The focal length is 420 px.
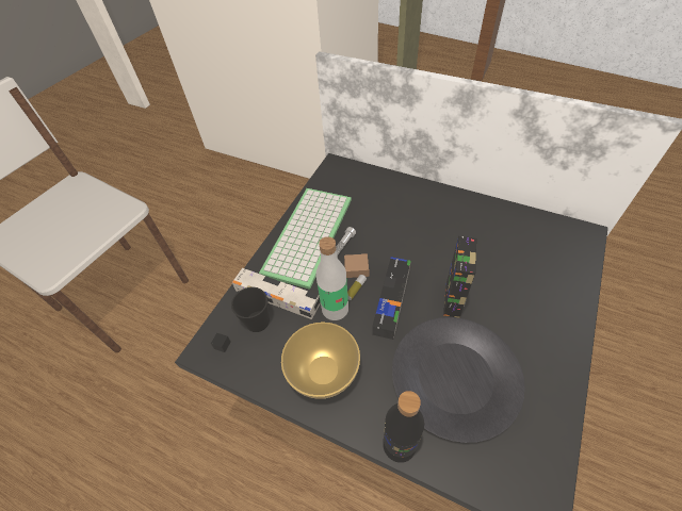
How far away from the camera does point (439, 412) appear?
78.4 cm

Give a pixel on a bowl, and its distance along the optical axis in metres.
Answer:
(321, 360), 0.862 metres

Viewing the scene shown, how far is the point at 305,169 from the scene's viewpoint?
2.189 m

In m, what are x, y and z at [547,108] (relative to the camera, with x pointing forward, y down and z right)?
(0.890, -0.312, 0.436)

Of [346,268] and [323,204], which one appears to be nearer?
[346,268]

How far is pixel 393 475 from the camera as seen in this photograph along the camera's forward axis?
135.2 cm

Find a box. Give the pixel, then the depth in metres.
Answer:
(460, 276), 0.792 metres

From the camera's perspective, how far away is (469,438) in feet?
2.442

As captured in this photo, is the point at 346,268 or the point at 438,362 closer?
the point at 438,362

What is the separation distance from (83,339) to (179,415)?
56.4cm

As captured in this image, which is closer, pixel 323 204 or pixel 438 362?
pixel 438 362

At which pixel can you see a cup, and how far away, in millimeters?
[250,307], 924 millimeters

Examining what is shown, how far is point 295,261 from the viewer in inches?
39.53

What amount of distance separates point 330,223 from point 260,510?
3.071ft

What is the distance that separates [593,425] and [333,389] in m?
1.092

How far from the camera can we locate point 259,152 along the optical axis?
88.45 inches

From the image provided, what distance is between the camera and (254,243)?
197.7 centimetres

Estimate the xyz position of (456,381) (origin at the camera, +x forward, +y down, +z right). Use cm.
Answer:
(82.0, 24.6, 22.5)

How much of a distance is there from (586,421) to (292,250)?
46.25 inches

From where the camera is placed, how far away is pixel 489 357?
33.22 inches
